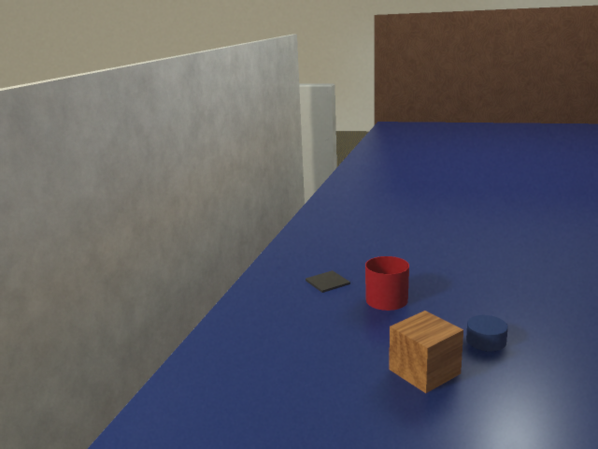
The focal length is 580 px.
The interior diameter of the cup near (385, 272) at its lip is 6 cm.
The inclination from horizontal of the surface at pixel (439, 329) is 0 degrees.
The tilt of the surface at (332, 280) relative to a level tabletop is 0 degrees.
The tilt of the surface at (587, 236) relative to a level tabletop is 0 degrees.
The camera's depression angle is 20 degrees.
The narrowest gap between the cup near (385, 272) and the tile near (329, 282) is 4 cm.
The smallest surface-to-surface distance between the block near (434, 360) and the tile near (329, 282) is 19 cm.
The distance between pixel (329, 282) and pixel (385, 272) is 9 cm.
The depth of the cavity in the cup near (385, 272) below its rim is 5 cm.
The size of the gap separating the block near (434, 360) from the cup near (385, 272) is 10 cm.
